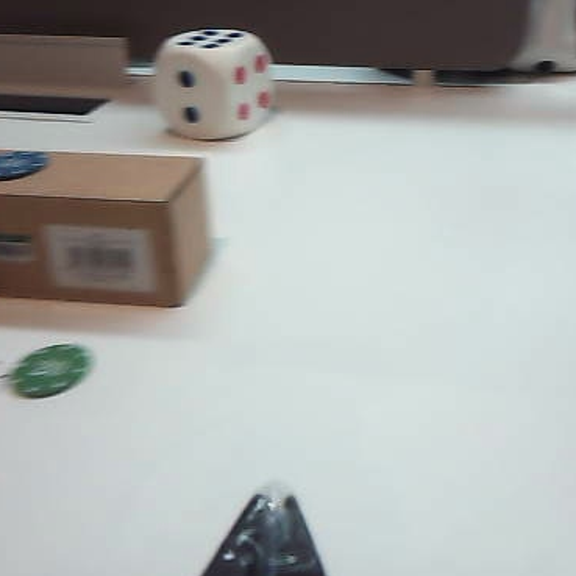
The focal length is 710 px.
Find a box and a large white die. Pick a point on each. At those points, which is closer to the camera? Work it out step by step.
Box: at (100, 227), depth: about 39.1 cm
Large white die: at (214, 91), depth: about 61.0 cm
Depths: 39.1 < 61.0
Closer: box
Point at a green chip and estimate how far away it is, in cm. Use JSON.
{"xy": [52, 370], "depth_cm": 35.9}
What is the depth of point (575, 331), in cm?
38.0
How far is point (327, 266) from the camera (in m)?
0.45
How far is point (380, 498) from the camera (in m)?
0.29
